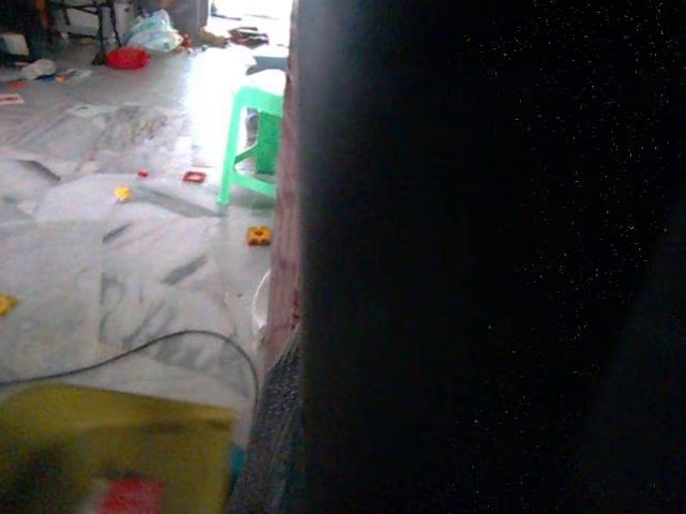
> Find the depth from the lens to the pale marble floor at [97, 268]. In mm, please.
1133 millimeters
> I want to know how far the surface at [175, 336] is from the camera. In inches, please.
39.2 inches
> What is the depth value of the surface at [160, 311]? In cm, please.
104.7 centimeters
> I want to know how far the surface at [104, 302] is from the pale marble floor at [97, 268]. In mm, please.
136 millimeters
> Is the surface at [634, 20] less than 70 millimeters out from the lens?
Yes
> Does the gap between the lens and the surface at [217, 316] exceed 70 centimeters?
Yes
